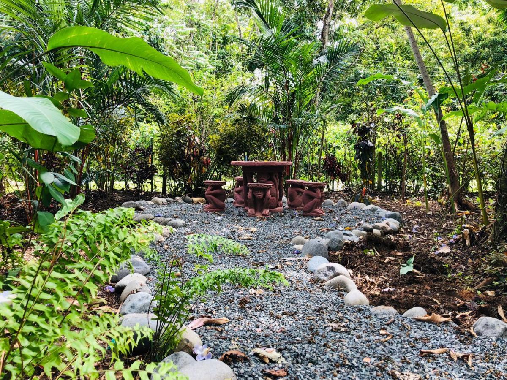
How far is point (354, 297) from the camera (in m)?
2.086
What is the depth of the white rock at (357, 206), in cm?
551.6
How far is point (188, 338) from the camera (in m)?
1.458
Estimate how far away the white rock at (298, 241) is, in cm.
343.7
